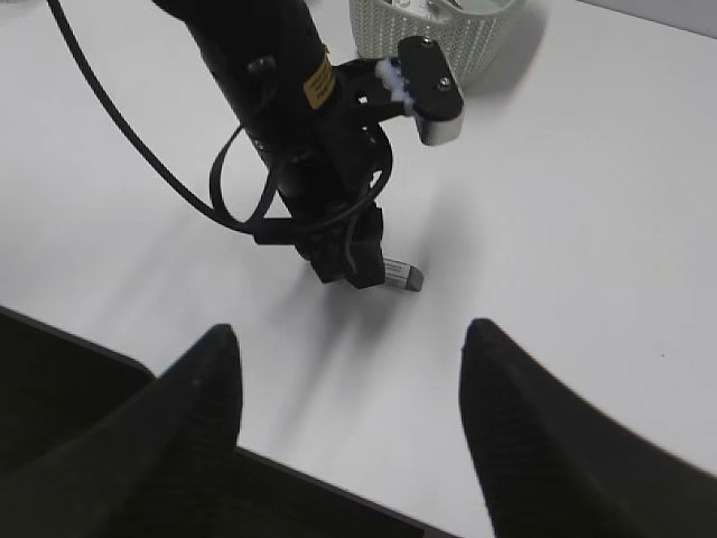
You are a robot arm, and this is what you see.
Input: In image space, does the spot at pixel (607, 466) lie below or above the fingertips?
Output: Below.
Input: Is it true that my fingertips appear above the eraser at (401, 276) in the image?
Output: No.
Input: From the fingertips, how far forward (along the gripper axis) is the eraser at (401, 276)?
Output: 240 mm.
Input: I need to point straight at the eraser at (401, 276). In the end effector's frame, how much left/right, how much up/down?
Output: 36 mm right / 103 mm down.
